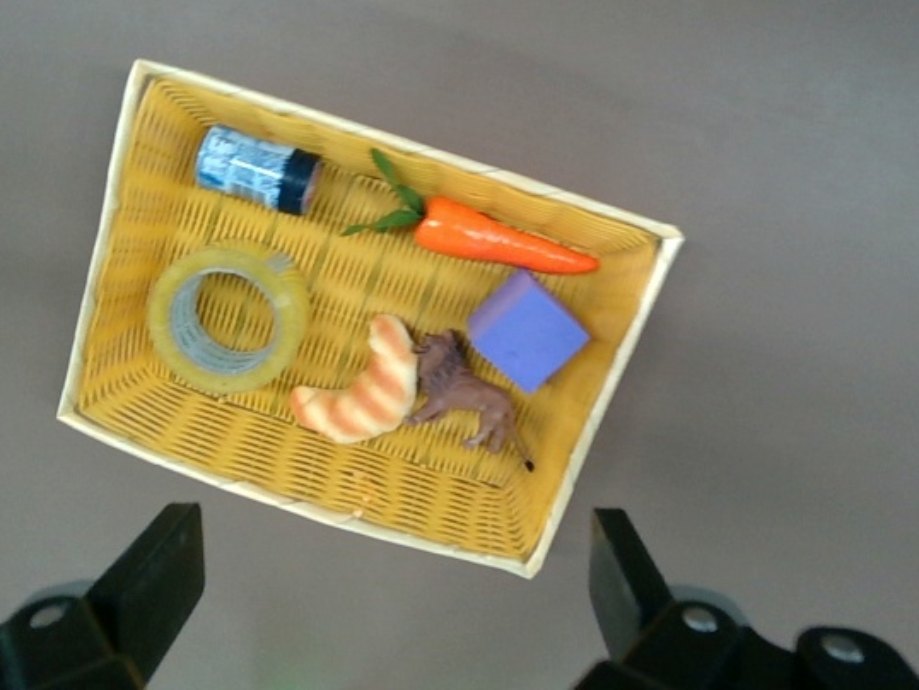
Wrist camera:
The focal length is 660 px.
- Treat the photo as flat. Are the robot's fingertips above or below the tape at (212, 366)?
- Below
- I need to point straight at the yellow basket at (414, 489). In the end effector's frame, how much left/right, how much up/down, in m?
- 0.012 m to the left, then 0.154 m down
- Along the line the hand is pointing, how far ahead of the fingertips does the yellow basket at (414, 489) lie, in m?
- 0.365 m
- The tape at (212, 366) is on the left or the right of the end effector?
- Left
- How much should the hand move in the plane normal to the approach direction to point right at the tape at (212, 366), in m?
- 0.165 m to the left, then 0.044 m down
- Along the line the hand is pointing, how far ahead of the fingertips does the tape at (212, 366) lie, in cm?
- 34.0 cm
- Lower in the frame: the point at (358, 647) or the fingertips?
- The point at (358, 647)
